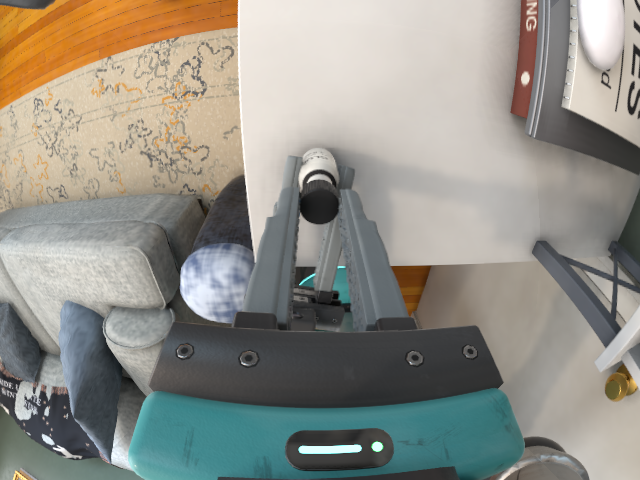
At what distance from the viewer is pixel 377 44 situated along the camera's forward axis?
0.573ft

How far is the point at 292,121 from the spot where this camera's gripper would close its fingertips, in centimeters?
8.5

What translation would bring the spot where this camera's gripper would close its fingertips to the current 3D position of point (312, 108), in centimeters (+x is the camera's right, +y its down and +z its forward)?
(-0.5, -8.0, 3.7)

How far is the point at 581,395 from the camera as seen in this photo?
0.34 metres

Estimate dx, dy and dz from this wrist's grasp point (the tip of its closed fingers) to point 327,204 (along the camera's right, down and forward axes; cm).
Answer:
(0.5, 0.3, -0.9)

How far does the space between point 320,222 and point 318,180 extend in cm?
2.5

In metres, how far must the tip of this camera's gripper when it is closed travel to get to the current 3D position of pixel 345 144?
0.08

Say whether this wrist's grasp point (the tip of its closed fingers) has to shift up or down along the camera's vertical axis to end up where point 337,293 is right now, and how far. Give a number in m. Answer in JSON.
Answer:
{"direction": "down", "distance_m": 0.072}

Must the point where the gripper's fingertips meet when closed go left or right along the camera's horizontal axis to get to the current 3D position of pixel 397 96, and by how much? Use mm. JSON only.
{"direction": "right", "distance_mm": 62}

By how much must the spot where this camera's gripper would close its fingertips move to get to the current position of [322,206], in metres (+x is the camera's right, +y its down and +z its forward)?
(0.002, 0.005, -0.009)

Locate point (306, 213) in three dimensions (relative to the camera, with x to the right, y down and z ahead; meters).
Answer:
(-0.008, -0.015, 0.160)

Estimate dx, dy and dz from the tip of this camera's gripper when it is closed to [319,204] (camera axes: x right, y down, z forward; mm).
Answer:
(0, 3, -9)

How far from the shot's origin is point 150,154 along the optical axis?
90.7 centimetres

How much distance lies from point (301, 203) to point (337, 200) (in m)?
0.02

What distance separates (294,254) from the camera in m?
0.11

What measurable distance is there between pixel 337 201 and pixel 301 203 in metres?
0.02

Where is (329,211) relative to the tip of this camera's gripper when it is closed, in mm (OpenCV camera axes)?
(6, 7, -7)

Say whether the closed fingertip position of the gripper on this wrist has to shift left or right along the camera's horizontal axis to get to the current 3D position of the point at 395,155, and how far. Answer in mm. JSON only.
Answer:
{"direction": "right", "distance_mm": 65}

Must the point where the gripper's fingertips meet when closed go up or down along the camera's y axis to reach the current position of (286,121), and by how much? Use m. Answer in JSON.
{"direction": "up", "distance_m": 0.071}

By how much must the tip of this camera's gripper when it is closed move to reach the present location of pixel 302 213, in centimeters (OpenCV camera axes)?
(-1.0, 0.8, -0.7)
